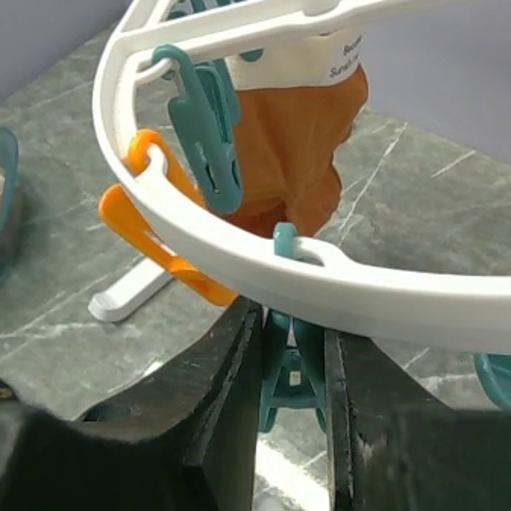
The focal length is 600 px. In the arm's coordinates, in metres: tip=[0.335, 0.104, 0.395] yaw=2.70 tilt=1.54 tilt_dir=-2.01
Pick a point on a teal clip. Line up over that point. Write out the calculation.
Teal clip: at (299, 360)
Spot straight below the gripper: (294, 302)
Offset right in the picture ~ 0.002 m
Offset up in the picture ~ -0.019 m
Picture right, in the arm's axes = (cos(yaw), sin(yaw)) = (cos(2.70), sin(2.70)) = (-0.904, 0.427)
Picture up, in the arm's axes = (-sin(yaw), cos(yaw)) = (-0.427, -0.904)
Move = offset right * picture right + offset up * picture up = 0.002 * (-0.904, 0.427) + (-0.019) * (-0.427, -0.904) = (0.006, 0.018) m
Goal = tip + move = (0.335, 0.104) + (0.006, 0.018) = (0.341, 0.122) m
Length of the move = sqrt(0.006**2 + 0.018**2) = 0.019 m
Already lined up (within 0.02 m)? 0.019 < 0.02, so yes
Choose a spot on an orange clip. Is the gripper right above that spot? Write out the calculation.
Orange clip: at (117, 210)
Spot straight below the gripper: (294, 302)
Offset right in the picture ~ -0.050 m
Offset up in the picture ~ 0.028 m
Picture right, in the arm's axes = (cos(yaw), sin(yaw)) = (cos(2.70), sin(2.70)) = (-0.904, 0.427)
Picture up, in the arm's axes = (-sin(yaw), cos(yaw)) = (-0.427, -0.904)
Move = offset right * picture right + offset up * picture up = -0.050 * (-0.904, 0.427) + 0.028 * (-0.427, -0.904) = (0.033, -0.047) m
Goal = tip + move = (0.335, 0.104) + (0.033, -0.047) = (0.368, 0.057) m
Length of the move = sqrt(0.033**2 + (-0.047)**2) = 0.057 m
Lined up (within 0.02 m)? 0.057 >= 0.02, so no
